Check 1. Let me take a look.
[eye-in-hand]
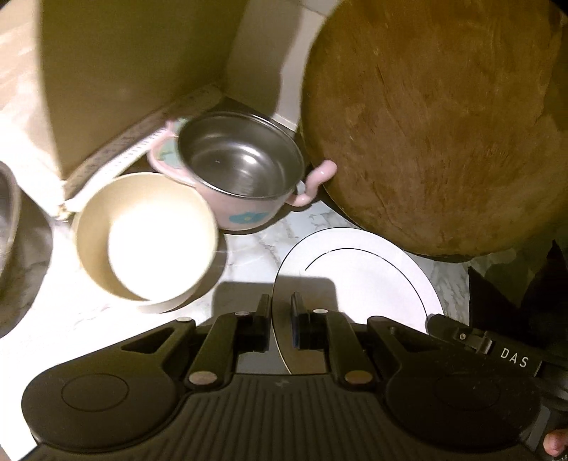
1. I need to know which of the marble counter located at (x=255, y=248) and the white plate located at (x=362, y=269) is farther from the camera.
marble counter
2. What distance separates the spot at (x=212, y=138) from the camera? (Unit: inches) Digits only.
9.7
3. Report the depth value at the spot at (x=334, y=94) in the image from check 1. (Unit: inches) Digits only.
8.0
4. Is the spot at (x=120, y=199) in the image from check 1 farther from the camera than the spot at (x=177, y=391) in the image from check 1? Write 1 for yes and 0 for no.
1
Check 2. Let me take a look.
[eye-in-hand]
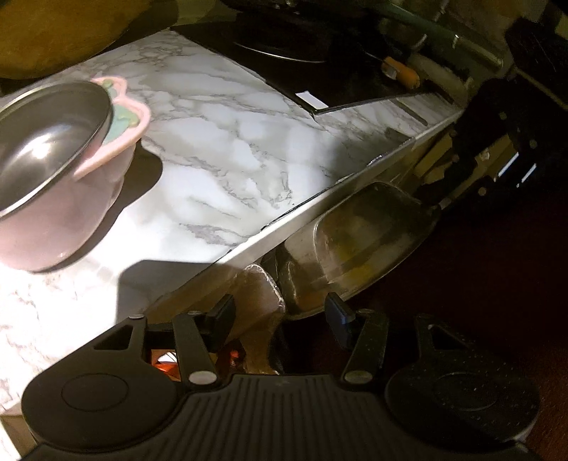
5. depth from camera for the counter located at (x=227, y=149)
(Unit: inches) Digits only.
7.7
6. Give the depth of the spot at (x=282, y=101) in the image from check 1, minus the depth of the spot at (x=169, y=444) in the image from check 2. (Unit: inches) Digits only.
10.2
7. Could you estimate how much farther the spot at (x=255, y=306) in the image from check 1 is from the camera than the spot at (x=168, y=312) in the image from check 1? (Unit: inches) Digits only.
1.3
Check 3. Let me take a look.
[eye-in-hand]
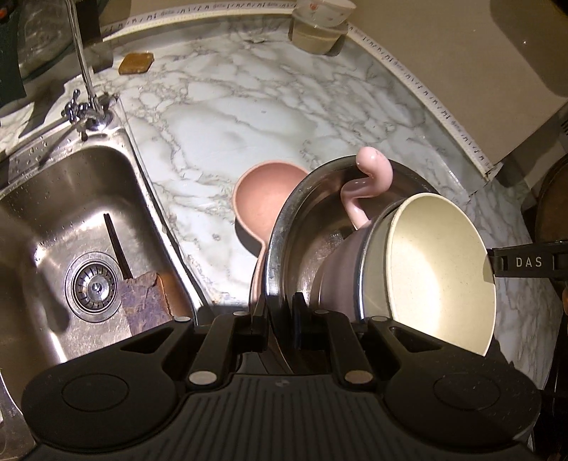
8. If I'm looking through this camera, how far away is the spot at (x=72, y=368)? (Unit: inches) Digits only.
1.9
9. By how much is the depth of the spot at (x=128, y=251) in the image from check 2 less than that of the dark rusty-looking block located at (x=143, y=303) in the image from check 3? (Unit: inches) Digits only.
7.3
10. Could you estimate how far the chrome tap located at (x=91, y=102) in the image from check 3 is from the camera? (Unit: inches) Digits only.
9.4
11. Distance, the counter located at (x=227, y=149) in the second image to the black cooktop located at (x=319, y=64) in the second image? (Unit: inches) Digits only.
12.3
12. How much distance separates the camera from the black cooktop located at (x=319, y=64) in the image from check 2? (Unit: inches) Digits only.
15.0
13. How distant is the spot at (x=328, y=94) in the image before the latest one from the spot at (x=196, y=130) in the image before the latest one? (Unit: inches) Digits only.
7.9
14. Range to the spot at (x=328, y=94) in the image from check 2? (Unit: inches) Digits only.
12.3
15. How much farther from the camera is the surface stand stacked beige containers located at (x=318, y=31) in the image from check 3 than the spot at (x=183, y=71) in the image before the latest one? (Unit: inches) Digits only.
4.3
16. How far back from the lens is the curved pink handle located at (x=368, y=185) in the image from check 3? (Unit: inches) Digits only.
6.1
